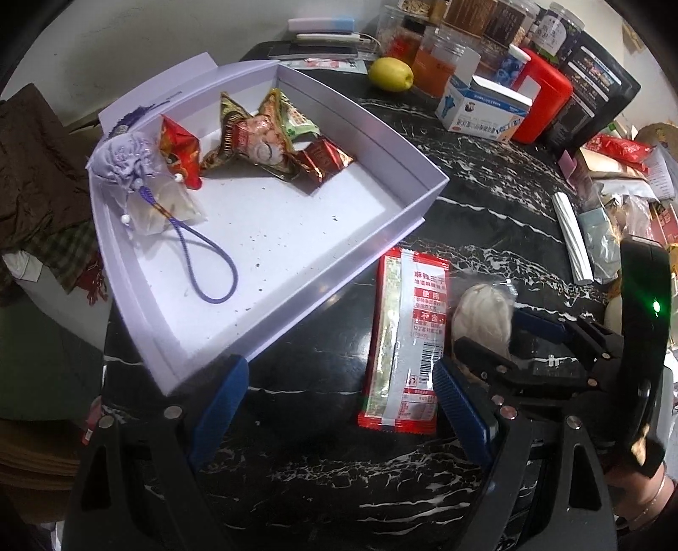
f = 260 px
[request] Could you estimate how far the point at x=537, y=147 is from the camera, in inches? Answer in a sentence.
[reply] Relative to the camera, the point at x=537, y=147 sits at a depth of 12.0 in.
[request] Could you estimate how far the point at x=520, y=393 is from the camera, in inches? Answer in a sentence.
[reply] Relative to the camera, the point at x=520, y=393 sits at a depth of 4.1 in.
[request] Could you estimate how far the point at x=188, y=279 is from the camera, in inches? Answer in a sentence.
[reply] Relative to the camera, the point at x=188, y=279 sits at a depth of 6.7 in.
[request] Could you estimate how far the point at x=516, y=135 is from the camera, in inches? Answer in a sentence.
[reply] Relative to the camera, the point at x=516, y=135 sits at a depth of 11.0 in.
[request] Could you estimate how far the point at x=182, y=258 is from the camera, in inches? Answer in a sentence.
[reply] Relative to the camera, the point at x=182, y=258 sits at a depth of 6.8 in.
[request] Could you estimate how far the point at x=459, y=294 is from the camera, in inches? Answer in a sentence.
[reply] Relative to the camera, the point at x=459, y=294 sits at a depth of 7.4 in.
